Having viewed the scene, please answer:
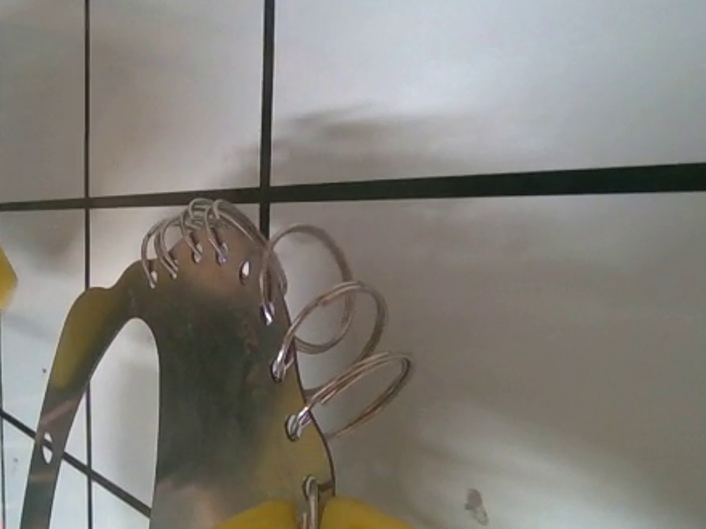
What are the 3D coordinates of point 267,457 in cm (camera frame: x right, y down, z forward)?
(-1.6, 3.7, 11.7)

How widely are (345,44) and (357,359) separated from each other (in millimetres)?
66

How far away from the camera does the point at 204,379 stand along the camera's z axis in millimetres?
132

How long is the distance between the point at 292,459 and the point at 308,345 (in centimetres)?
3.3

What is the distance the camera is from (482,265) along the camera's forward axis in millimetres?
114

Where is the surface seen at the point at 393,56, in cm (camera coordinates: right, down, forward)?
(0.8, -4.0, 12.7)

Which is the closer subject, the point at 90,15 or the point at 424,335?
the point at 424,335

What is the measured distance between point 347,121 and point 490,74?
0.110 ft

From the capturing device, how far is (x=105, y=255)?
21.2 cm

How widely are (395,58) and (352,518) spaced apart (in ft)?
0.28

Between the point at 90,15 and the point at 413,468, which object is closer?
the point at 413,468

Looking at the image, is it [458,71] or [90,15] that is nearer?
[458,71]

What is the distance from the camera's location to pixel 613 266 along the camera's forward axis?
99mm

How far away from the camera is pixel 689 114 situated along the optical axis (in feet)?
0.30

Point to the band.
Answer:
(209, 395)

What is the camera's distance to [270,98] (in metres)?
0.15

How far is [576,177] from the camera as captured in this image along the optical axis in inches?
4.06

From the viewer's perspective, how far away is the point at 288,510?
8.3cm
